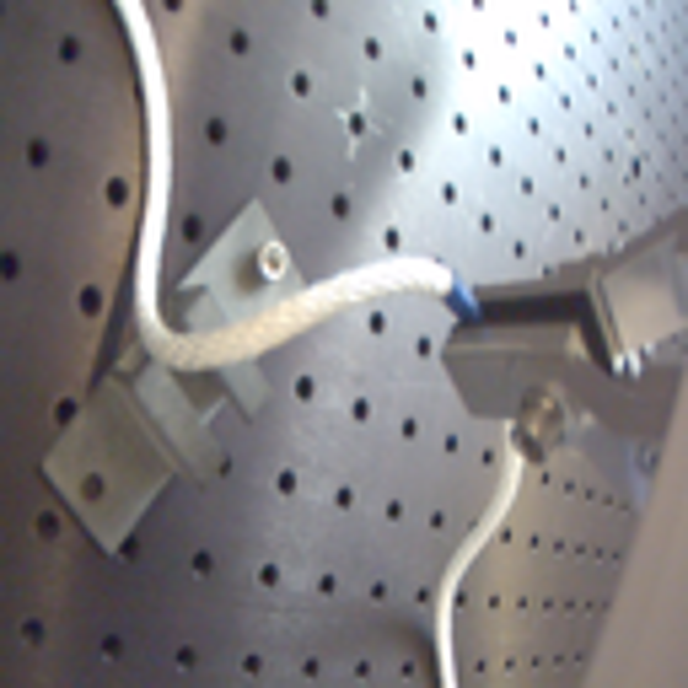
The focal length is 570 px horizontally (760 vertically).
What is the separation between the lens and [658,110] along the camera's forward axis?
1.168 feet

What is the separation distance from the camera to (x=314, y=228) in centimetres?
19.0

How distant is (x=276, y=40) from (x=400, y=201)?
0.066 metres

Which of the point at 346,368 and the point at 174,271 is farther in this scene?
the point at 346,368

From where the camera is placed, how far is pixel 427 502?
0.225 metres

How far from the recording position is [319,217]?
0.626 ft

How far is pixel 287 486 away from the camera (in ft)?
0.640

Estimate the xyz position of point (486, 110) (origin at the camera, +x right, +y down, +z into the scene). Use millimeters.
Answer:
(61, -80, 240)

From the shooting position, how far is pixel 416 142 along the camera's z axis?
0.216m

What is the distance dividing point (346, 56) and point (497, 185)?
0.287 ft

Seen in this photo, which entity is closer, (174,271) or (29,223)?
(29,223)

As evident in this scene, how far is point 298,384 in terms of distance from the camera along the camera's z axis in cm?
20.0

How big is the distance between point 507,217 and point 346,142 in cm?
9.2

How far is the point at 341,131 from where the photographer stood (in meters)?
0.195

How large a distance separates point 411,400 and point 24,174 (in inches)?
5.86

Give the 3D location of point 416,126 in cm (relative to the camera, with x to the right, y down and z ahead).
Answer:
(2.7, -6.6, 21.6)

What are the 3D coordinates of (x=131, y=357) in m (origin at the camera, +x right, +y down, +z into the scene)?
(-0.060, 0.002, 0.149)

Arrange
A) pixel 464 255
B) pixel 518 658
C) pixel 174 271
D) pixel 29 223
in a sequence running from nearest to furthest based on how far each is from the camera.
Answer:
pixel 29 223 < pixel 174 271 < pixel 464 255 < pixel 518 658

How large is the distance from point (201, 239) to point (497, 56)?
0.518ft

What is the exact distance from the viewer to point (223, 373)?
0.466ft

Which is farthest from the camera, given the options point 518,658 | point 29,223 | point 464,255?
point 518,658

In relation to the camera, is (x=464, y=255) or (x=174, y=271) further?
(x=464, y=255)

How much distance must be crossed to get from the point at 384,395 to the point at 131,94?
119 millimetres
